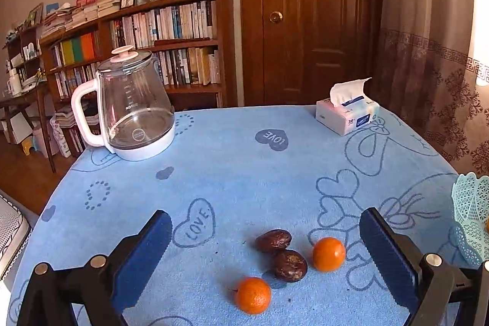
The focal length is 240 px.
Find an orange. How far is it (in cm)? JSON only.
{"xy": [330, 251], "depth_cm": 22.5}
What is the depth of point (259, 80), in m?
1.44
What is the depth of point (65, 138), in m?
1.58
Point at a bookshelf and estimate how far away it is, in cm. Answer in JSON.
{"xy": [222, 94], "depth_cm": 128.1}
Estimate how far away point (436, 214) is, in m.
0.29
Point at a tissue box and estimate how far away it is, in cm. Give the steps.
Position in the image: (360, 111)
Endpoints: (347, 102), (347, 133)
Span in pixels = 133 - 102 = 31 px
Actual span ≈ 6.6 cm
Depth = focal length × actual span / span in pixels = 240 × 6.6 / 31 = 51.1 cm
